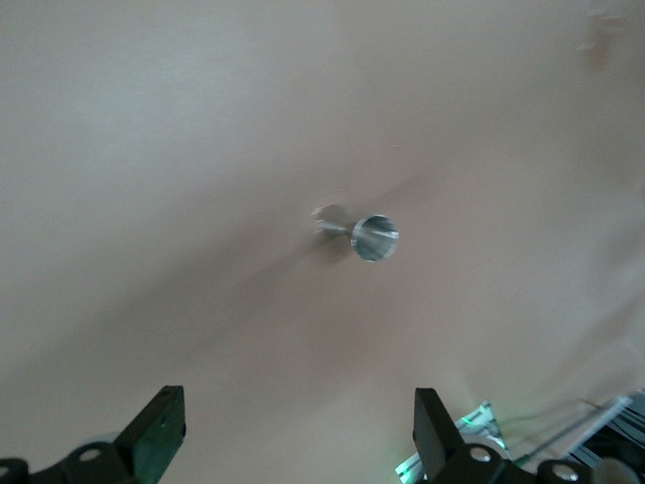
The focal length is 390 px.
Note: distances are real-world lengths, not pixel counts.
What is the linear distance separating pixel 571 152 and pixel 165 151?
59.7 cm

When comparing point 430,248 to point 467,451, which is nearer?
point 467,451

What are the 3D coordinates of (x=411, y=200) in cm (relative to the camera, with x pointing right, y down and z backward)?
(11.5, -6.2, -52.6)

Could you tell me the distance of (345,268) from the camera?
51.1 cm

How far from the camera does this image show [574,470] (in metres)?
0.093

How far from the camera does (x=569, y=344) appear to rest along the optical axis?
28.27 inches

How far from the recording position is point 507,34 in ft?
1.716

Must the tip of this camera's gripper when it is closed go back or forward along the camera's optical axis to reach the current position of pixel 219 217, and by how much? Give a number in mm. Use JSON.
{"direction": "forward", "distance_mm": 272}

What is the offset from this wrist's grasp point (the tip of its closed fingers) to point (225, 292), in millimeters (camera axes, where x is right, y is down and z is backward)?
(-108, -8, -293)

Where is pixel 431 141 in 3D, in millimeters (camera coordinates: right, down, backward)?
(140, -139, -517)

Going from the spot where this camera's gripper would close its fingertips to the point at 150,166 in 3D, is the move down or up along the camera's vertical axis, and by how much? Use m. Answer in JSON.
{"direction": "up", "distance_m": 0.144}

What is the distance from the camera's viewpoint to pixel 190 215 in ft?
1.394

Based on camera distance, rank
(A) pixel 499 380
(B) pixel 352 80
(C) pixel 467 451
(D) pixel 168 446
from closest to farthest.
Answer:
1. (C) pixel 467 451
2. (D) pixel 168 446
3. (B) pixel 352 80
4. (A) pixel 499 380

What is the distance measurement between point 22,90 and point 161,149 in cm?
12.3

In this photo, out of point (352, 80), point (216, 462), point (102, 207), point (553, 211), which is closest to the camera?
point (102, 207)

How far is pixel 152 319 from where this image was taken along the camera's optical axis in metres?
0.434

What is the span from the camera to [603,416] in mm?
808

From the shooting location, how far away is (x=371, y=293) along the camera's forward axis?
53.4 centimetres

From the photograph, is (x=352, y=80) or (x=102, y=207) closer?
(x=102, y=207)

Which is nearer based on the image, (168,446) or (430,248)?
(168,446)

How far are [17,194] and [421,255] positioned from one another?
468 millimetres

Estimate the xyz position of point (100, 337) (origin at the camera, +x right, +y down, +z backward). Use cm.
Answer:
(-24.3, 9.8, -41.7)

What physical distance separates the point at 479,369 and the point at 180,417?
1.973 feet

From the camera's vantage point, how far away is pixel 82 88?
1.193 feet

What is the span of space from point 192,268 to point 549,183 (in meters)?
0.546

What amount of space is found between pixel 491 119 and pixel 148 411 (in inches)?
21.97

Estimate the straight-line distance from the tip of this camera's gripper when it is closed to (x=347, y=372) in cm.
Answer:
40.2
